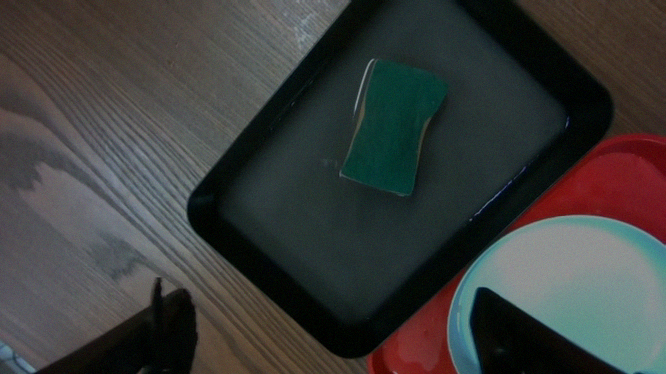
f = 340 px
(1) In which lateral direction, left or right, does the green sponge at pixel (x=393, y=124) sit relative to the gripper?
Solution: Right
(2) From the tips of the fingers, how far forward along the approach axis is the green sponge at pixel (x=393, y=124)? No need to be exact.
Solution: ~17 cm
